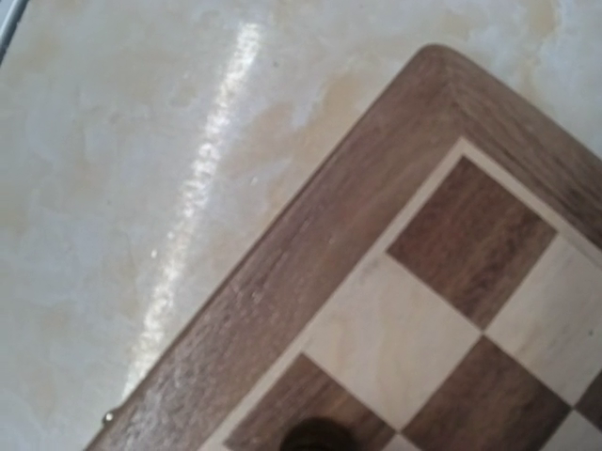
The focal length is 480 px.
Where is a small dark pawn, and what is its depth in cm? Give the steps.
Location: (314, 434)
Opposite edges: (287, 434), (351, 434)
Size in the image = 351 - 287 = 64 px
True size ≈ 1.5 cm
Distance = focal length · true size / size in the image = 480 · 1.5 / 64 = 11.2 cm
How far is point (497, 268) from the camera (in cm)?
10.8
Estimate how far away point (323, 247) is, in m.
0.11
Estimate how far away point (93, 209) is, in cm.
14.9
